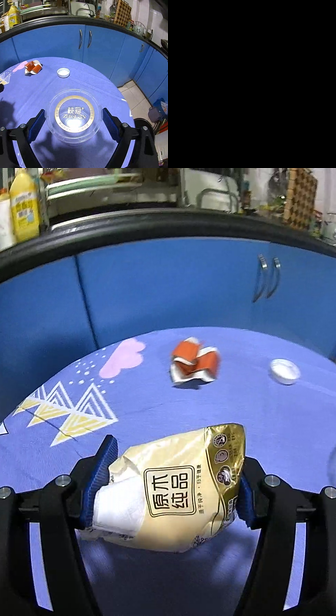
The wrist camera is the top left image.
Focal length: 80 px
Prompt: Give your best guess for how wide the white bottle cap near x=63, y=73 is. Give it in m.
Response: 0.04

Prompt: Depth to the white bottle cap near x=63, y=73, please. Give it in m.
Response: 0.25

